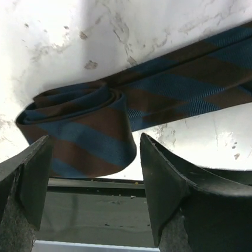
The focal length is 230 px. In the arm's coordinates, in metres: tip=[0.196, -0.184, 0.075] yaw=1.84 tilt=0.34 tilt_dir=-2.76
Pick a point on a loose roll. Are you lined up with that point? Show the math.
Loose roll: at (83, 132)
Spot straight below the gripper: (96, 127)
Error right in the image ≈ -0.010 m
Error up in the image ≈ -0.005 m
Image right, in the arm's axes = (cos(yaw), sin(yaw)) = (cos(1.84), sin(1.84)) = (-0.266, 0.964)
Image up, in the arm's axes = (-sin(yaw), cos(yaw)) = (-0.964, -0.266)
Move = error right × image right + error up × image up = -0.010 × (-0.266, 0.964) + (-0.005) × (-0.964, -0.266) = (0.007, -0.008) m
Goal = tip + move = (0.196, -0.184) + (0.007, -0.008) = (0.203, -0.192) m
Length of the move = √(0.007² + (-0.008)²) = 0.011 m
Lined up (within 0.02 m)? 0.011 < 0.02, so yes
